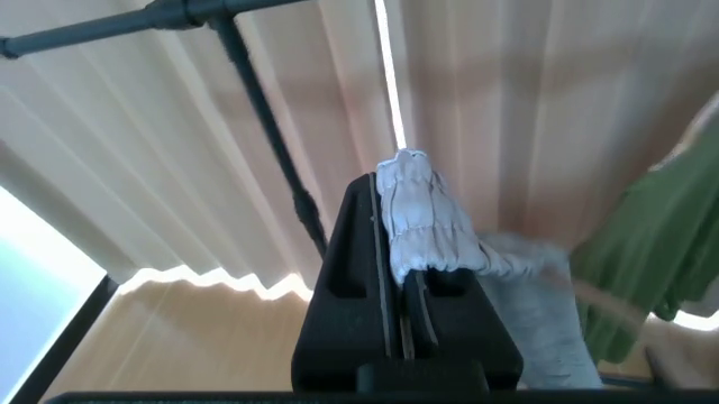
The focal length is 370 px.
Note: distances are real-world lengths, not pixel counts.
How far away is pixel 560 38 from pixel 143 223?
4.388ft

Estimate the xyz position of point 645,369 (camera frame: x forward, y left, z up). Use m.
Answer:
(0.970, -0.775, -0.455)

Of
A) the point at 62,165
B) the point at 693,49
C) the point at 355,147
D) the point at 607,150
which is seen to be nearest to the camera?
the point at 693,49

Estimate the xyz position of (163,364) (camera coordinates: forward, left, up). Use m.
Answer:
(1.400, 0.727, -0.629)

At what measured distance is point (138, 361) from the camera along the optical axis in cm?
143.6

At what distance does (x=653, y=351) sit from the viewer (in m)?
0.993

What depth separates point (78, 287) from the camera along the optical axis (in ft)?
5.201

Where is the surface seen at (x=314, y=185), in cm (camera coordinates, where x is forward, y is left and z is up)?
(94.8, 10.4, 3.6)

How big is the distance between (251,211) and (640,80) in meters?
0.971

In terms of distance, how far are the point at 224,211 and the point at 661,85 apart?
3.555 feet

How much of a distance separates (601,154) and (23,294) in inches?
75.91

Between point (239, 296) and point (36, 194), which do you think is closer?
point (36, 194)

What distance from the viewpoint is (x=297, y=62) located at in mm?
719

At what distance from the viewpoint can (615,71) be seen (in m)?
0.597

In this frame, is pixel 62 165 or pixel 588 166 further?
pixel 62 165

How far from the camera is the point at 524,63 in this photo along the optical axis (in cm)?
61.9

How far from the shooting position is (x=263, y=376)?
1.265 metres

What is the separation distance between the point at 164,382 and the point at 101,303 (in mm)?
594

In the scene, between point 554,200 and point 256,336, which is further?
point 256,336

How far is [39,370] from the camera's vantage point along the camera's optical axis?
1496 mm

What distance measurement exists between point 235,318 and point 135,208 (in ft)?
1.823

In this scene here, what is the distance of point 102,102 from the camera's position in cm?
89.6

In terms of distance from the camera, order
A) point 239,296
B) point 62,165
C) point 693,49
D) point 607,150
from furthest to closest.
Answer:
point 239,296, point 62,165, point 607,150, point 693,49
